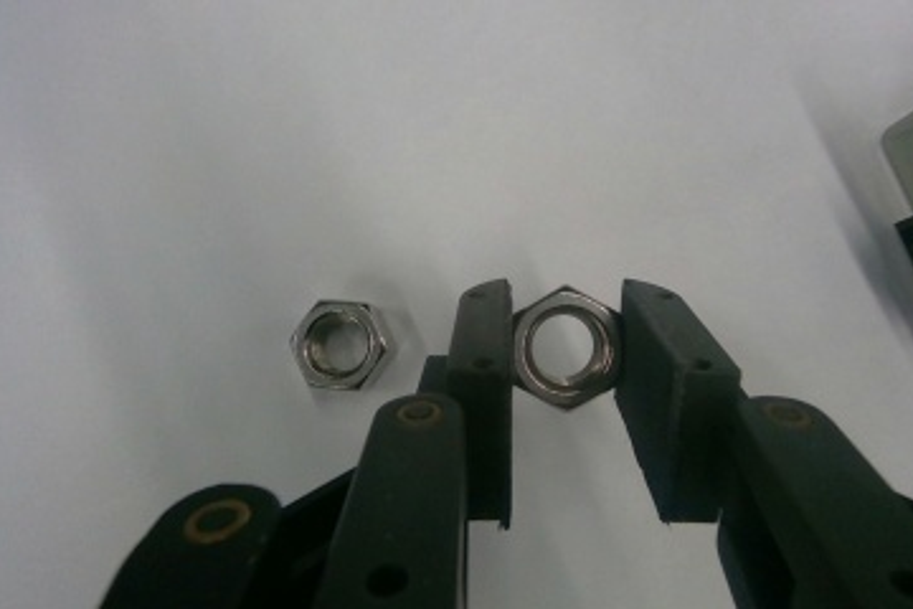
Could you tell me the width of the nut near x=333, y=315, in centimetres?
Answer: 2.2 cm
